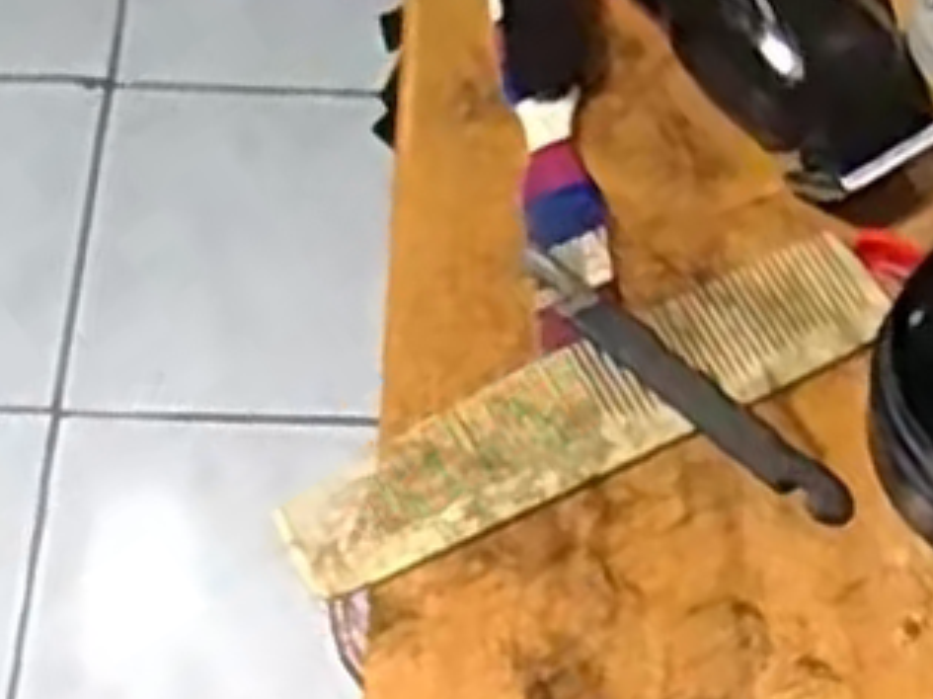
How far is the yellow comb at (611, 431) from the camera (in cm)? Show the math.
Endpoints: (288, 553), (872, 273)
Real size: about 18.3 cm
Size in the image = sqrt((872 - 288)^2 + (553 - 273)^2) = 648 px
Focal length: about 1710 px
Distance from the camera = focal length * real size / size in the image = 1710 * 18.3 / 648 = 48.3 cm
